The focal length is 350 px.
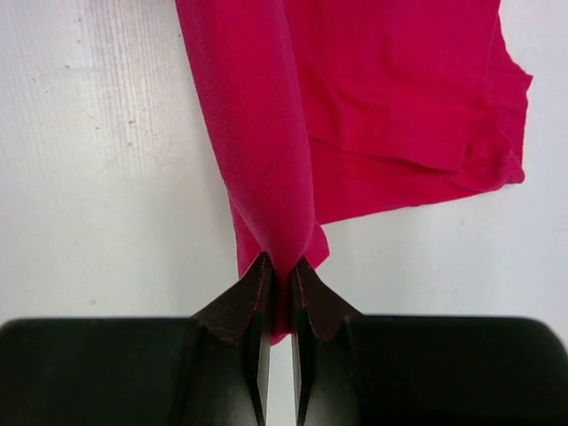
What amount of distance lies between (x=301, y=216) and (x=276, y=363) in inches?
9.23

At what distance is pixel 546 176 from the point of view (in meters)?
0.316

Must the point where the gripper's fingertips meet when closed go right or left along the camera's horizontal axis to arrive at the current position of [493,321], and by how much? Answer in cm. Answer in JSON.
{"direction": "right", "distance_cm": 2.0}

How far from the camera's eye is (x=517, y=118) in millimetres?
297

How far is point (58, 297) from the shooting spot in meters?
0.297

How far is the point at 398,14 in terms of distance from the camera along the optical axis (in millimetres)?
265

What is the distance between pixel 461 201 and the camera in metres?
0.313

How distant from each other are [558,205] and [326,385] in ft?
1.212

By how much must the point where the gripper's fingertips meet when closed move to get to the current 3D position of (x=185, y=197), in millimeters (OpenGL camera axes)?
(-79, 32, -141)

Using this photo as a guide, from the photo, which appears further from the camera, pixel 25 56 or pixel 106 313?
pixel 106 313

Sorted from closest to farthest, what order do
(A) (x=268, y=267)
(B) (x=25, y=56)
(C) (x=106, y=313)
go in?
1. (A) (x=268, y=267)
2. (B) (x=25, y=56)
3. (C) (x=106, y=313)

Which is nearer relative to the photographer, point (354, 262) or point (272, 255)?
point (272, 255)

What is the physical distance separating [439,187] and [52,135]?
32.0cm

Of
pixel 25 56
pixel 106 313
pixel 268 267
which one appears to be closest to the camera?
pixel 268 267

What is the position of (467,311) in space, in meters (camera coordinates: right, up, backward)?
(0.182, -0.098, -0.338)

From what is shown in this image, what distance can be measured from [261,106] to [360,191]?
7.30 inches

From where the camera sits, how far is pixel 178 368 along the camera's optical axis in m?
0.037

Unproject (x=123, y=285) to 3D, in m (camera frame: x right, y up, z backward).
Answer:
(-0.135, -0.064, -0.300)

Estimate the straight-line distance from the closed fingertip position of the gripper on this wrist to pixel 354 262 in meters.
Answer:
0.181

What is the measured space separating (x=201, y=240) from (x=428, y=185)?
20.2cm

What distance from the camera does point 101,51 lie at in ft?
0.855

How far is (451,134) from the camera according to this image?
0.962 ft

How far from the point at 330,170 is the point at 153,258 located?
0.551 feet

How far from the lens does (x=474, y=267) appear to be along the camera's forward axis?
0.329 m

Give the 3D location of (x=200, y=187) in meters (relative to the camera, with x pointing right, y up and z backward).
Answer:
(-0.067, 0.020, -0.289)

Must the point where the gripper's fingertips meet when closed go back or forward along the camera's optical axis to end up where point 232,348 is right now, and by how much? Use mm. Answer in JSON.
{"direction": "back", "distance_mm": 94}
